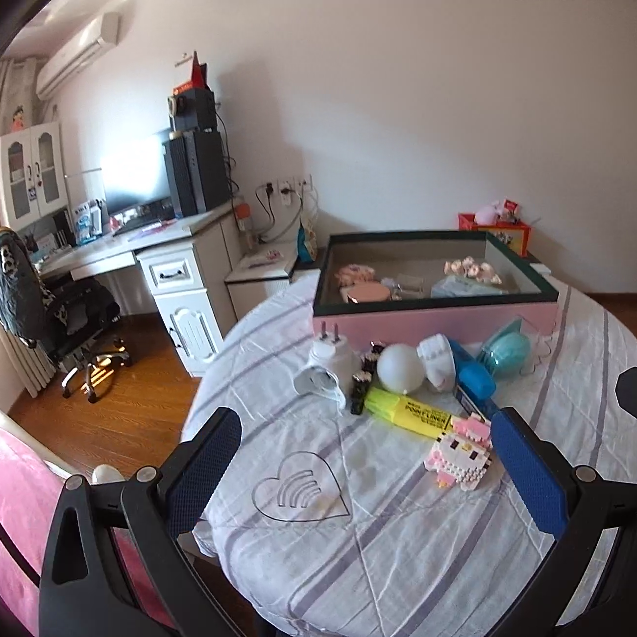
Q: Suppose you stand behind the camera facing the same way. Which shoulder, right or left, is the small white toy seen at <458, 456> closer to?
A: right
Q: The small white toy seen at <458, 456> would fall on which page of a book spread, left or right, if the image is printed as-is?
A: right
